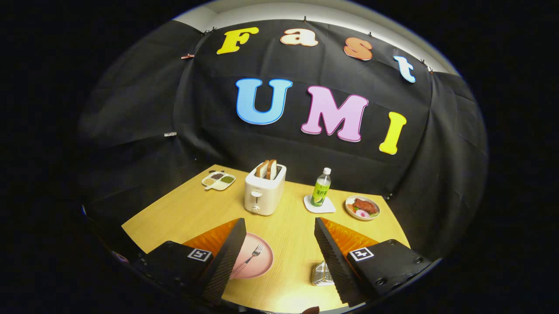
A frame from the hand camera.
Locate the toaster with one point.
(265, 194)

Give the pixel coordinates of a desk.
(288, 235)

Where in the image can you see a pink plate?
(257, 262)

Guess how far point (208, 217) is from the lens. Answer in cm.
46.7 cm.

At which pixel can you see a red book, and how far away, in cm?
I can't spot any red book.

